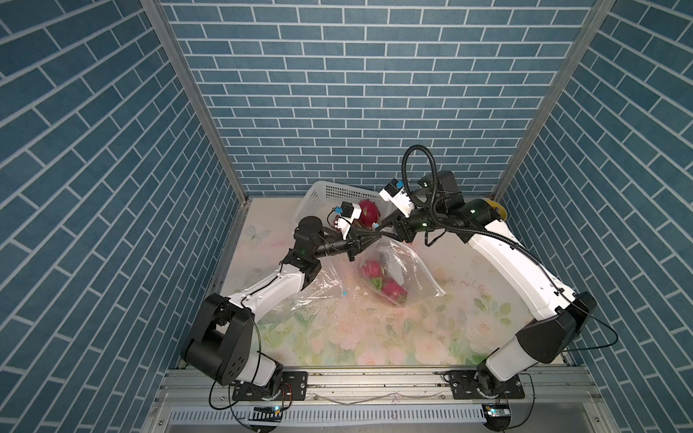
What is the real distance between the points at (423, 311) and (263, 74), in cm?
93.7
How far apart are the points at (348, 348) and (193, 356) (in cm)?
48.3
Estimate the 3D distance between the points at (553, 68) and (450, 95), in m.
0.32
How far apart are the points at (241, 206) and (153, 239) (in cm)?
55.5
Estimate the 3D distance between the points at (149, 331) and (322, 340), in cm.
46.5
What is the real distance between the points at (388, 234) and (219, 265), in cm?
76.0
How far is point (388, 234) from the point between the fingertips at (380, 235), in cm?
6.0
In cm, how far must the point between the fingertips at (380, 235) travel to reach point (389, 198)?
13.6
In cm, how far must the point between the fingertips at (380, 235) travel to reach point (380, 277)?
16.8
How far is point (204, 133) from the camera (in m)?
0.97
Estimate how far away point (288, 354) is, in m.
0.81
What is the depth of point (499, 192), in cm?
122.9
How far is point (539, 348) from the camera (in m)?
0.46
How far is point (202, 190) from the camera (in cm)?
95.5
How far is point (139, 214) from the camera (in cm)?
67.4
